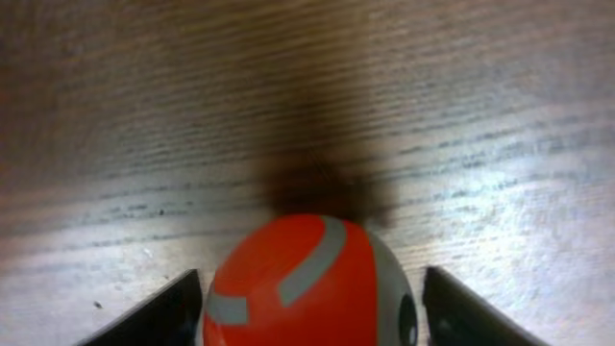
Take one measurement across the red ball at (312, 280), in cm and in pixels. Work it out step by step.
Real size ≈ 4.9 cm
Opposite edges: (213, 280), (406, 280)
Size in pixels = 406 − 213 = 193 px
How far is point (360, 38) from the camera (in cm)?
8.3
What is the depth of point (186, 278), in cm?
8.4
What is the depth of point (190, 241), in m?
0.12
